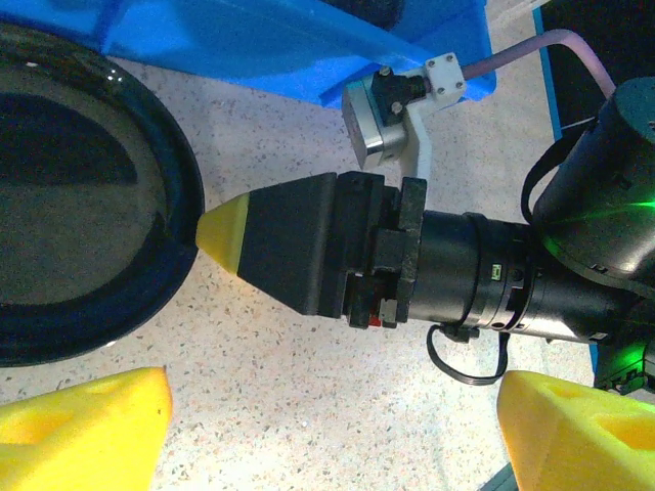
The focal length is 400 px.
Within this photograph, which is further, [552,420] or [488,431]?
[488,431]

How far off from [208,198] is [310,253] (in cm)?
11.1

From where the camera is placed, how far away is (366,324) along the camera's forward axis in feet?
0.565

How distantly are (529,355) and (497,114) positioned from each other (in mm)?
314

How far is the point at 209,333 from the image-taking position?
232mm

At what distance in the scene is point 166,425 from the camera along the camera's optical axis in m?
0.093

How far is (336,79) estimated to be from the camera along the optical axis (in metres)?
0.266

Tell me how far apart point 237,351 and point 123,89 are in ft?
0.519

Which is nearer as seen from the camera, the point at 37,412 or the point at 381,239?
the point at 37,412

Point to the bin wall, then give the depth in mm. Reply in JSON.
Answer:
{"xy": [276, 51], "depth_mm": 224}

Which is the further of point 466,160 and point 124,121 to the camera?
point 466,160

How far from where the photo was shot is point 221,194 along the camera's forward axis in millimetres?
250

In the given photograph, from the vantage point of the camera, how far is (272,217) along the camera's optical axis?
0.164 metres

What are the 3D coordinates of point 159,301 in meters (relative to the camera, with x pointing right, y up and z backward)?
(-0.085, -0.028, -0.199)

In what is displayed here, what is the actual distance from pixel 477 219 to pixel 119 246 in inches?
7.01

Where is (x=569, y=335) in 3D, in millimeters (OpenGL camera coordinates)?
(112, -42, -183)

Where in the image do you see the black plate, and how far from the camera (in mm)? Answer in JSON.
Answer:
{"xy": [82, 205], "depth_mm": 195}

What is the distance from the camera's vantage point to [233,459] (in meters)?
0.232

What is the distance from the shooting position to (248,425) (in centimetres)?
24.0
